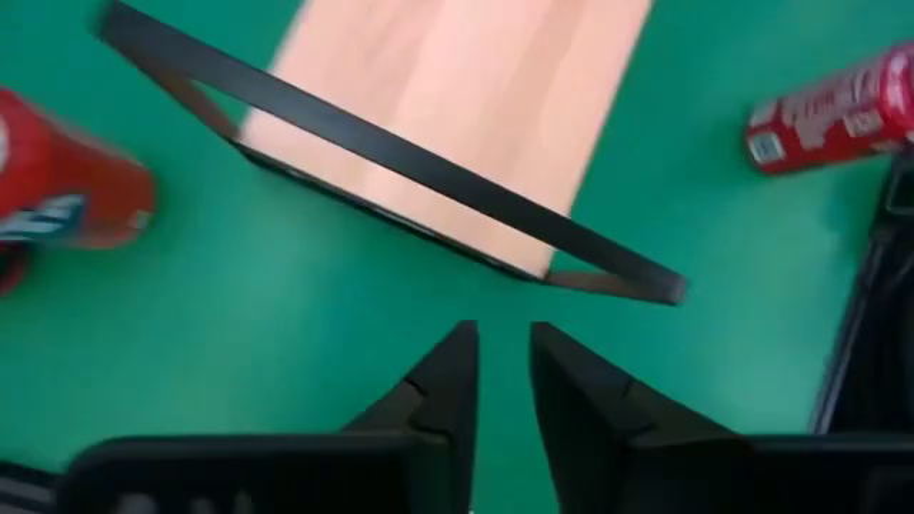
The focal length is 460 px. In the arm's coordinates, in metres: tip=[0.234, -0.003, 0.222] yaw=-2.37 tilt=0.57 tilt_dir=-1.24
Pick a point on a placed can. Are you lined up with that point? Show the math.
Placed can: at (77, 192)
Spot straight below the gripper: (394, 337)
Offset right in the image ≈ -0.153 m
Offset up in the image ≈ 0.065 m
Image right, in the arm's axes = (cos(yaw), sin(yaw)) = (cos(-2.37), sin(-2.37)) = (-0.717, -0.697)
Image up, in the arm's axes = (-sin(yaw), cos(yaw)) = (0.697, -0.717)
Move = offset right × image right + offset up × image up = -0.153 × (-0.717, -0.697) + 0.065 × (0.697, -0.717) = (0.155, 0.060) m
New position = tip + move = (0.234, -0.003) + (0.155, 0.060) = (0.389, 0.057) m
Distance to move = √(0.155² + 0.060²) = 0.166 m
Lined up (within 0.02 m)? 0.166 ≥ 0.02, so no
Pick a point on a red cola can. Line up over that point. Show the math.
Red cola can: at (839, 122)
Spot straight below the gripper: (394, 337)
Offset right in the image ≈ 0.275 m
Offset up in the image ≈ 0.139 m
Image right, in the arm's axes = (cos(yaw), sin(yaw)) = (cos(-2.37), sin(-2.37)) = (-0.717, -0.697)
Image up, in the arm's axes = (-sin(yaw), cos(yaw)) = (0.697, -0.717)
Move = offset right × image right + offset up × image up = 0.275 × (-0.717, -0.697) + 0.139 × (0.697, -0.717) = (-0.100, -0.291) m
New position = tip + move = (0.234, -0.003) + (-0.100, -0.291) = (0.134, -0.294) m
Distance to move = √((-0.100)² + (-0.291)²) = 0.308 m
Lined up before moving (within 0.02 m)? 0.308 ≥ 0.02, so no
